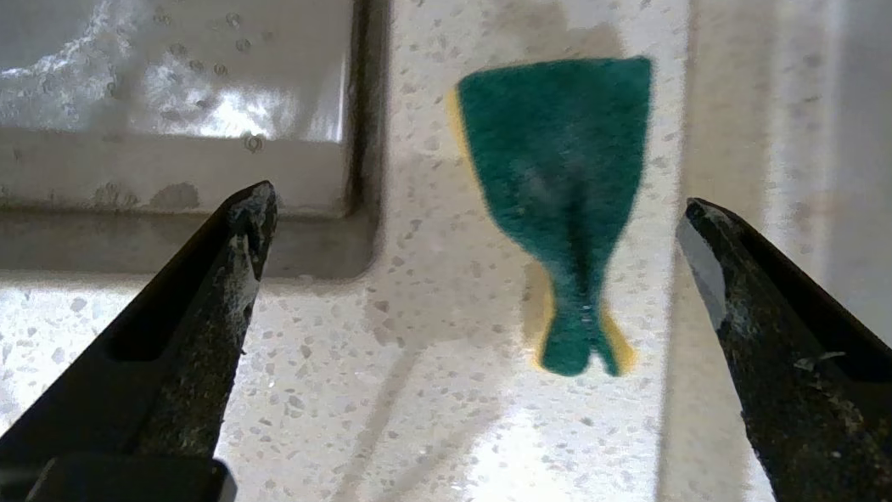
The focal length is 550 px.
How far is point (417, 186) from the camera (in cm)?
18.0
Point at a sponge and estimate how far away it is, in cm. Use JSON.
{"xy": [552, 115], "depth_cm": 17.2}
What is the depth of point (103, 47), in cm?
36.8
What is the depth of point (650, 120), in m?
0.19
